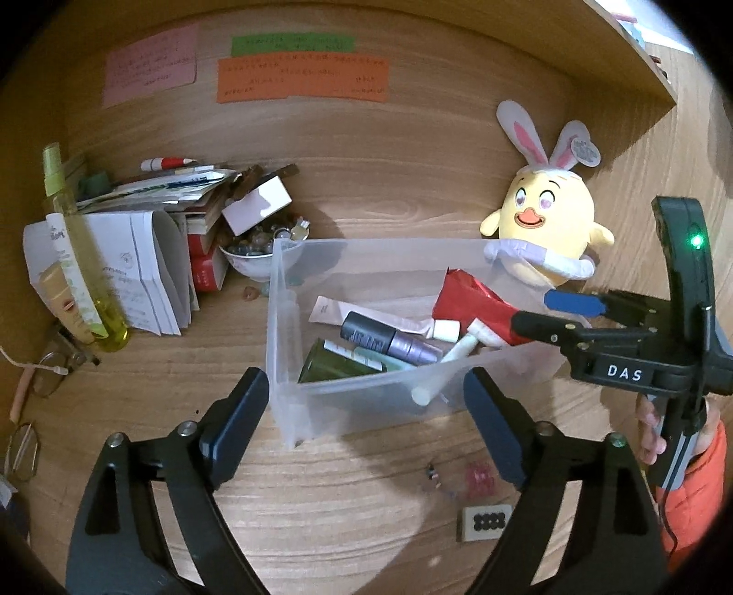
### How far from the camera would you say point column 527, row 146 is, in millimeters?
323 mm

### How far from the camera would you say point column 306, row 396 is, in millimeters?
134 mm

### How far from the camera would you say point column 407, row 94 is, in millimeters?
291 mm

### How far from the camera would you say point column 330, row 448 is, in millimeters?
178 mm

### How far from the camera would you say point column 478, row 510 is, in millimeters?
129 mm

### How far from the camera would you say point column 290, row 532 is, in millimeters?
124 mm

